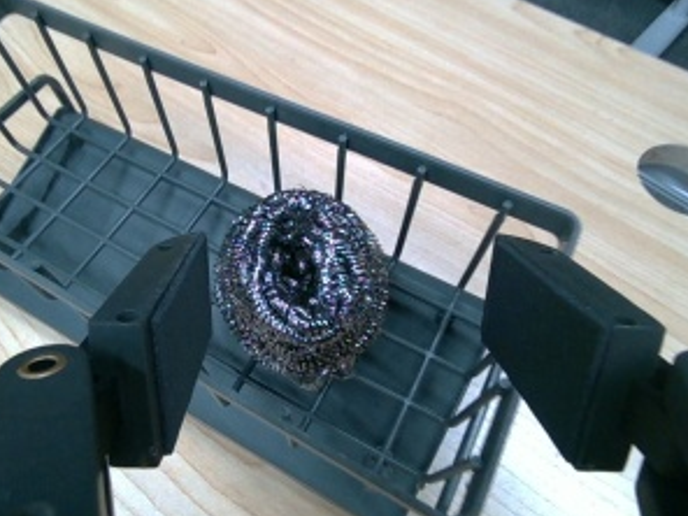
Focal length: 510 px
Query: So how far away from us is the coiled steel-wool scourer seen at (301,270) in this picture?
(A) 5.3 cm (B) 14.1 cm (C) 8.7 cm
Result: B
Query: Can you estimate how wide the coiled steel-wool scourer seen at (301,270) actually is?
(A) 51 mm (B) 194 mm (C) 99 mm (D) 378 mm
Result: A
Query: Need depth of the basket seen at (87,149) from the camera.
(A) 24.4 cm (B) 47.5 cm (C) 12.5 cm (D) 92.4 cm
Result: A
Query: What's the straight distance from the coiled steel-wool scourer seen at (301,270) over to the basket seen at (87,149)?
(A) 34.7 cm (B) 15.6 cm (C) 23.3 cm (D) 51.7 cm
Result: B
